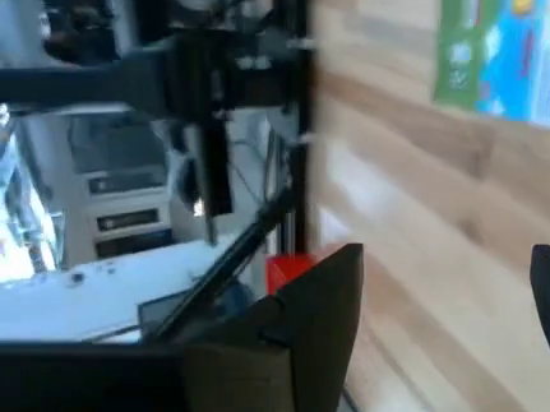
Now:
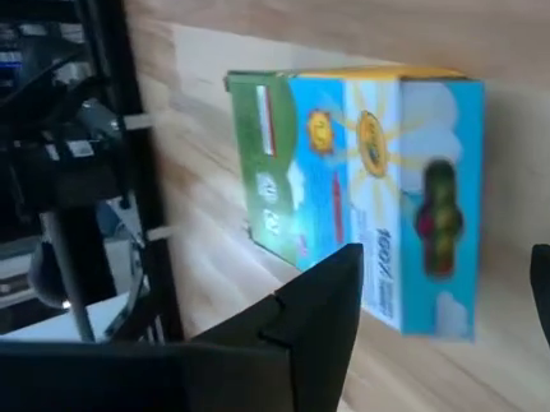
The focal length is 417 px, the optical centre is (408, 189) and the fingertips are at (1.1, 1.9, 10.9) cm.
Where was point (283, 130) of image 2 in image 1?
[489, 6]
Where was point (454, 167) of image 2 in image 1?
out of view
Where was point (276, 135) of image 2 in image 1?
[481, 11]
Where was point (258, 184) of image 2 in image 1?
[452, 54]
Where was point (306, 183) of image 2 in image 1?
[502, 40]
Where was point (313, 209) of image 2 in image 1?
[503, 59]
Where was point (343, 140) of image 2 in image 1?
[542, 2]
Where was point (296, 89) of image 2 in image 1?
out of view
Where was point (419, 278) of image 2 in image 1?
out of view
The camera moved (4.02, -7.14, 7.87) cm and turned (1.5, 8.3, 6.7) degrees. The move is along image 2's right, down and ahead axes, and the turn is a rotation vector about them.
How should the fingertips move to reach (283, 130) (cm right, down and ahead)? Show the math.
In image 1: (489, 6)
Lens distortion: small
Corrected for the turn = (489, 6) rotated by (-1.5, -8.3, -6.7) degrees = (407, 17)
Disparity in x = 407 - 283 = 124 px
Pixels from centre = 407 - 408 = -1 px
Depth = (focal length * move right - pixels from centre * move ahead) / disparity = (417 * 4.02 - (-1) * 7.87) / 124 = (1676.34 - (-7.87)) / 124 = 1684.21 / 124 = 13.6 cm
Right of the camera = (x - centre x) * depth / focal length = (283 - 408) * 13.6 / 417 = -4.1 cm
Down from the camera = (y - centre y) * depth / focal length = (130 - 189) * 13.6 / 417 = -1.9 cm
From the fingertips = (right, down, depth) - fingertips = (-4.1, -1.9, 13.6) - (1.1, 1.9, 10.9) = (-5.2, -3.8, 2.7) cm
Between the fingers? no
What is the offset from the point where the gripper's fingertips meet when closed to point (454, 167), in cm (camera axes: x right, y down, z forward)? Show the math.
In image 1: out of view, so can't triangulate
Depth by eye ~ 10.4 cm
Right of the camera = (x - centre x) * depth / focal length = (454 - 408) * 10.4 / 417 = 1.1 cm
Down from the camera = (y - centre y) * depth / focal length = (167 - 189) * 10.4 / 417 = -0.5 cm
From the fingertips = (right, down, depth) - fingertips = (1.1, -0.5, 10.4) - (1.1, 1.9, 10.9) = (0.0, -2.4, -0.5) cm
Between the fingers? no
